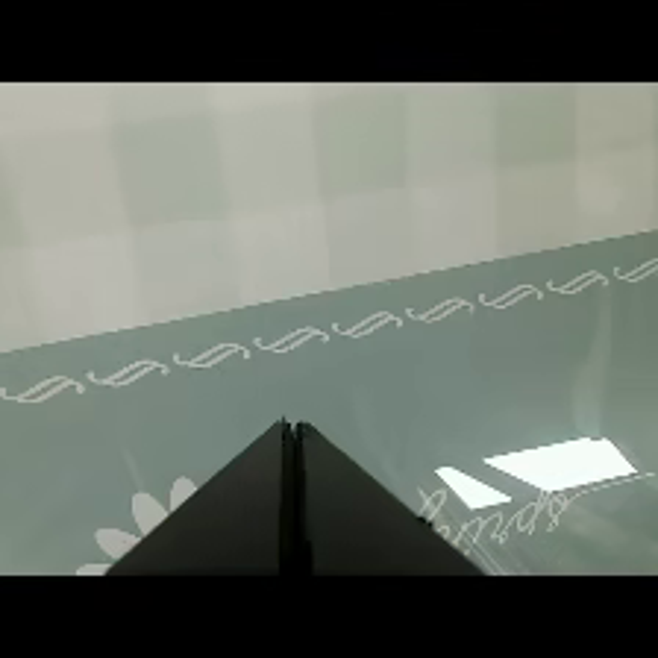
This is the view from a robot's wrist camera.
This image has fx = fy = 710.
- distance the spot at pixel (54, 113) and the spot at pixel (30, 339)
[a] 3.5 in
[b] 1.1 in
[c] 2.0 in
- [a] 3.5 in
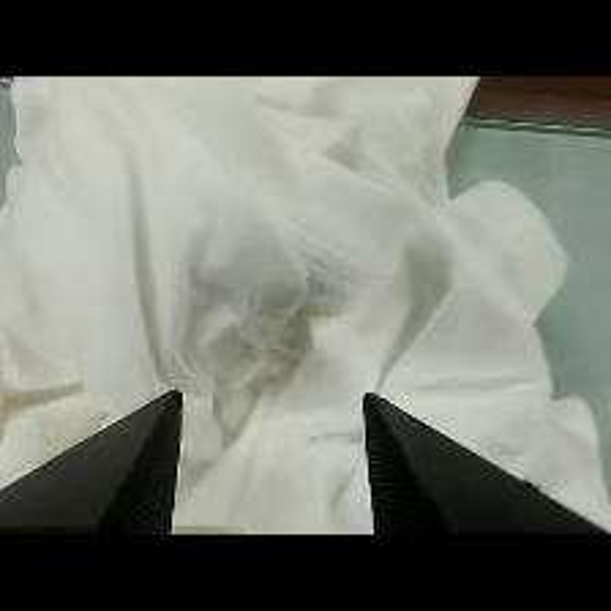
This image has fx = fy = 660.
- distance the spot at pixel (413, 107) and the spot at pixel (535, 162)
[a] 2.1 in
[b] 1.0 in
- [a] 2.1 in
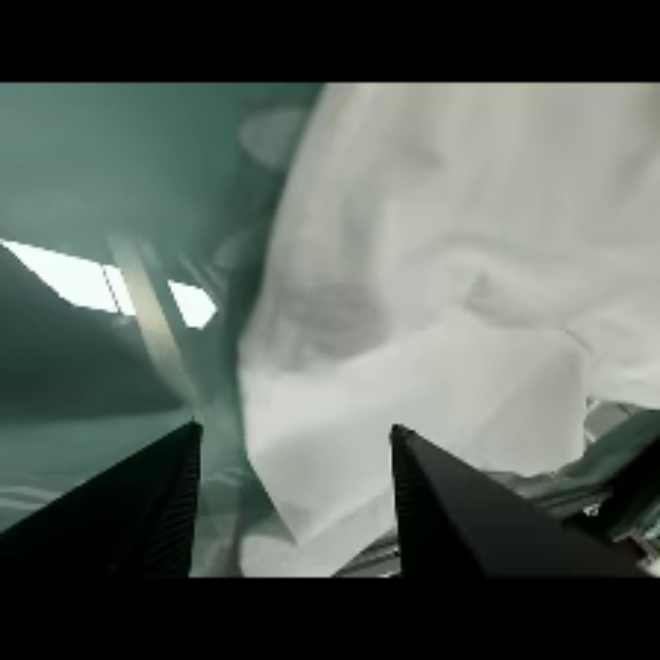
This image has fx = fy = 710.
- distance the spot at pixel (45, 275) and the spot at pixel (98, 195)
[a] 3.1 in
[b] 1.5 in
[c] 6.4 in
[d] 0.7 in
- [d] 0.7 in
